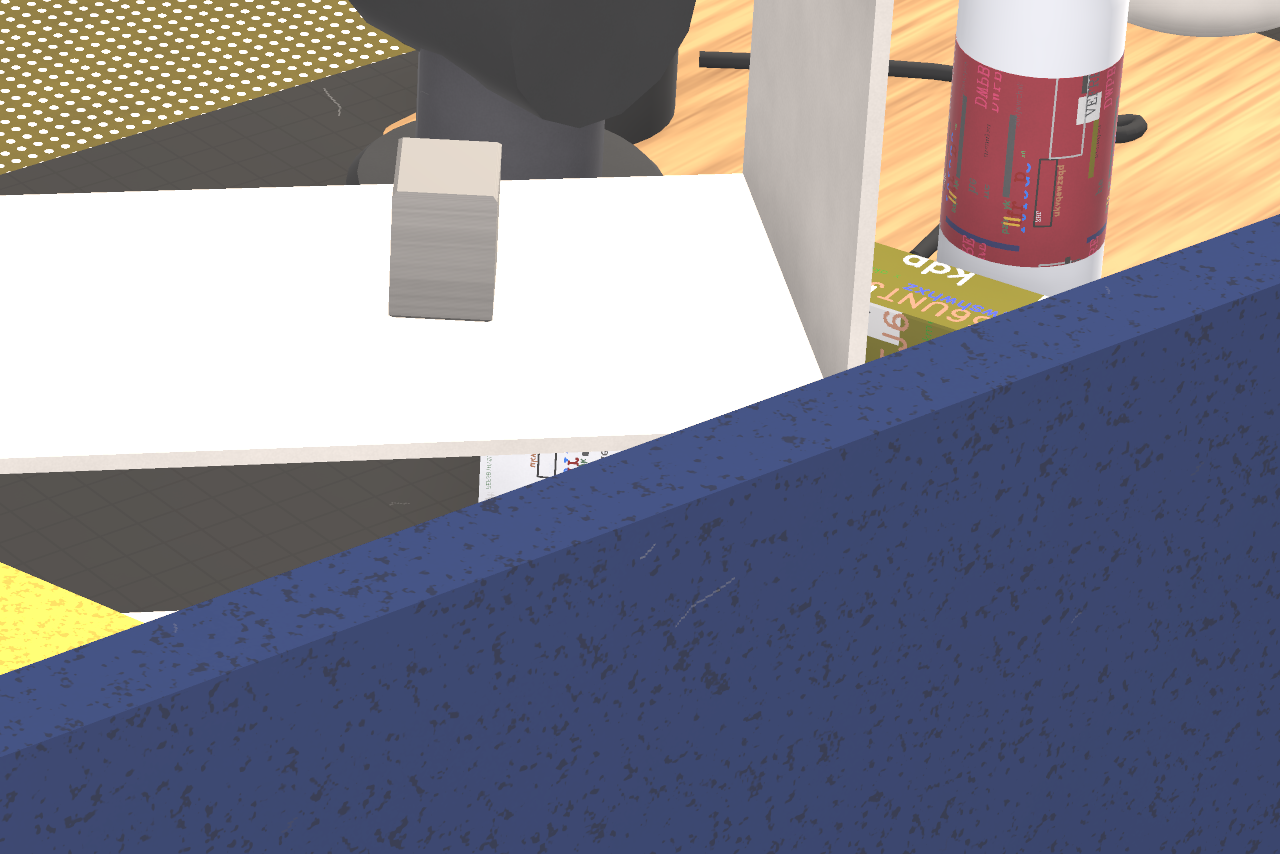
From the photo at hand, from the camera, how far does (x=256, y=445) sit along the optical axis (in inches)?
64.41

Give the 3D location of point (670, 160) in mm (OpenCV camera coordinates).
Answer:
(12, -102, 2166)

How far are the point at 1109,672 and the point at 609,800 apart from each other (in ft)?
0.401

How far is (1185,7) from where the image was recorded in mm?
2241

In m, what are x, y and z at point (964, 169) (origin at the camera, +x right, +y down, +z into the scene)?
(0.116, -0.092, 2.012)

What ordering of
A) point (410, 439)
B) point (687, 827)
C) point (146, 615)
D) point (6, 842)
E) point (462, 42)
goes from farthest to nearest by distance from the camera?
1. point (462, 42)
2. point (146, 615)
3. point (410, 439)
4. point (687, 827)
5. point (6, 842)

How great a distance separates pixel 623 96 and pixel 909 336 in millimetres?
137

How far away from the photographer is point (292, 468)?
1.946 metres

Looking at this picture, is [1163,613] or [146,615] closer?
[1163,613]

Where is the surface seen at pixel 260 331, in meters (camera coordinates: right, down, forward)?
(-0.114, -0.029, 1.696)

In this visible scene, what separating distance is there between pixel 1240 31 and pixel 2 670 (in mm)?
712

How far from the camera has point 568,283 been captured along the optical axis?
1.733 m

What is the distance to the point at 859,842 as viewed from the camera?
1024mm

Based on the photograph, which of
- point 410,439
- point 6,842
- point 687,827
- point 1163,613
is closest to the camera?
point 6,842

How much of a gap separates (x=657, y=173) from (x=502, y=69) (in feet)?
0.378

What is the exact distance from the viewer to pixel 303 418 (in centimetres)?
165.1

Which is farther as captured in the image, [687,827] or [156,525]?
[156,525]

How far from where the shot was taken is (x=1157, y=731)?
3.507 ft

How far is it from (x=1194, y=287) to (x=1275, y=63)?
1.251 meters

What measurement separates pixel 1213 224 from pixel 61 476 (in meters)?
0.475

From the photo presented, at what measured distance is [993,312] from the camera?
78.33 inches

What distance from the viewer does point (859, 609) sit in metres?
0.996
